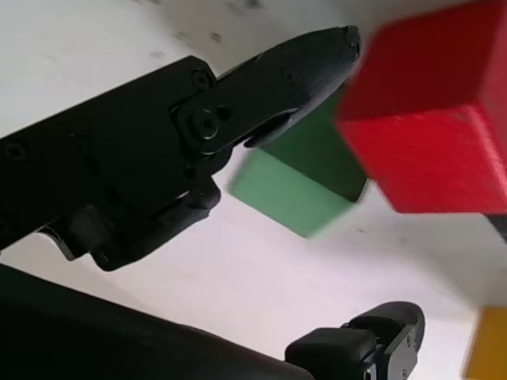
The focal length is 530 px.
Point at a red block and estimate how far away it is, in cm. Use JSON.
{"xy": [440, 114], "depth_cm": 14.7}
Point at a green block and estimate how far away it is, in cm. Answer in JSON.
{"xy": [300, 180], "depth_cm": 21.3}
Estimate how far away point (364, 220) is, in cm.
28.9
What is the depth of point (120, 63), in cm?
27.0
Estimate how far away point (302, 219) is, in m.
0.236
